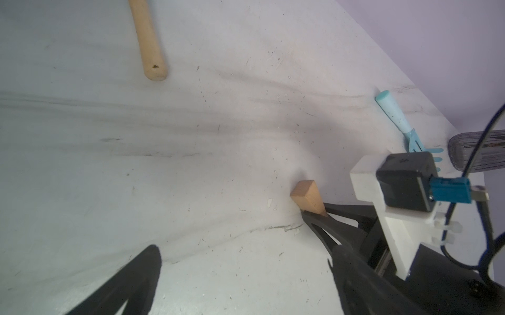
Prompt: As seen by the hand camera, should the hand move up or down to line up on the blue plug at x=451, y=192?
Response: up

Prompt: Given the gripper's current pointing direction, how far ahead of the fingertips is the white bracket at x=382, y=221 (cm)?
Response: 4.5 cm

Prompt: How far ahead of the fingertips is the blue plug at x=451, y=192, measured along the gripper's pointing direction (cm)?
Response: 3.3 cm

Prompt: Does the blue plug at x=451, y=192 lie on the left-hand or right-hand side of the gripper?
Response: right

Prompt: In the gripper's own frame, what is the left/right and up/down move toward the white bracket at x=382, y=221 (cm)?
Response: right 11.0 cm and down 2.3 cm

